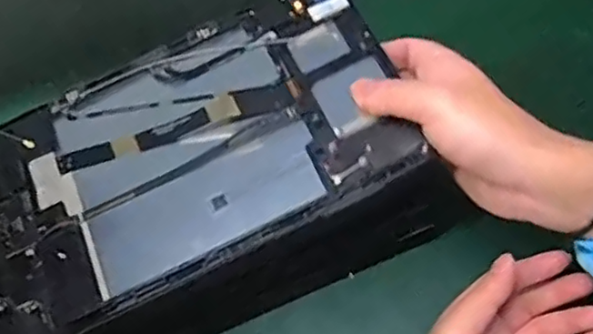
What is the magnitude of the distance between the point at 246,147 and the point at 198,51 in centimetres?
8.2

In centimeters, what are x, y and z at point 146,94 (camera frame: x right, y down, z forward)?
(-8.8, -4.2, 40.3)

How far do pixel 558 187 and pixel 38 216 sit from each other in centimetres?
28.2

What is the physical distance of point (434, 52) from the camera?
1.145ft

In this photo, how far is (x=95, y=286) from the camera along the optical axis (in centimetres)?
34.2

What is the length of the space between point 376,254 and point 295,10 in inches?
6.26

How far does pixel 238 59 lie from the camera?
15.68 inches

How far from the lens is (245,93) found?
1.250 feet

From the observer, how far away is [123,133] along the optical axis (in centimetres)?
39.3

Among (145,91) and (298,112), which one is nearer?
(298,112)

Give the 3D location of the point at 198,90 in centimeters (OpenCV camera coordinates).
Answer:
(-5.6, -4.4, 39.4)

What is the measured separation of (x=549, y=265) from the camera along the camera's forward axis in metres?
0.354

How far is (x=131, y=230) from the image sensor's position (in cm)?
35.6

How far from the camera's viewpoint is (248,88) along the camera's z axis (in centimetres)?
38.6

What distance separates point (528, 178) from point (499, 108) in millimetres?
38

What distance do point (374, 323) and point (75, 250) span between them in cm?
18.4

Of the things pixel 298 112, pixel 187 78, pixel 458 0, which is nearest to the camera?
pixel 298 112

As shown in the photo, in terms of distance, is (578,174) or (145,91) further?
(145,91)

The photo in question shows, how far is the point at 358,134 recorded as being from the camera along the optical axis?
0.347 m

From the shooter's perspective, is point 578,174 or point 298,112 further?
point 298,112

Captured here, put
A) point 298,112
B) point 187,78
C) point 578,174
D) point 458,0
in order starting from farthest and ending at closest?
point 458,0 > point 187,78 > point 298,112 > point 578,174

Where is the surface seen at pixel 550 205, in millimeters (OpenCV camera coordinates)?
(127, 19, 304)

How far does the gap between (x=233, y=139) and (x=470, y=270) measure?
173 millimetres
